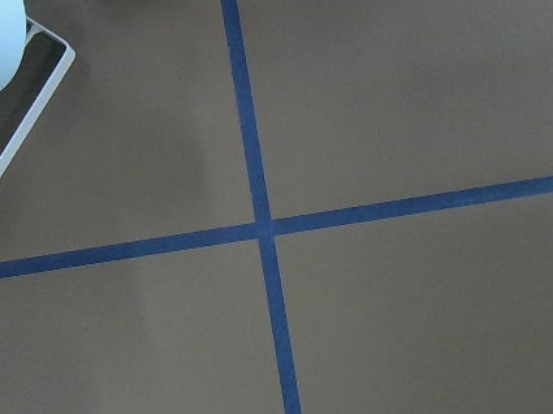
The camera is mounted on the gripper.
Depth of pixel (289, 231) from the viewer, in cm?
37.0 cm or so.
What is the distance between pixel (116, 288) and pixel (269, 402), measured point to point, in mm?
About 117 mm.
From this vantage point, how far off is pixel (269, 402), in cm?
It's about 36.3 cm away.
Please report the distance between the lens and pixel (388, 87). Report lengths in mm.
Estimated at 379 mm.
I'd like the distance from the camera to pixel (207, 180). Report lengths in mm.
Approximately 369 mm.
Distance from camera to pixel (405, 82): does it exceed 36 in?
no
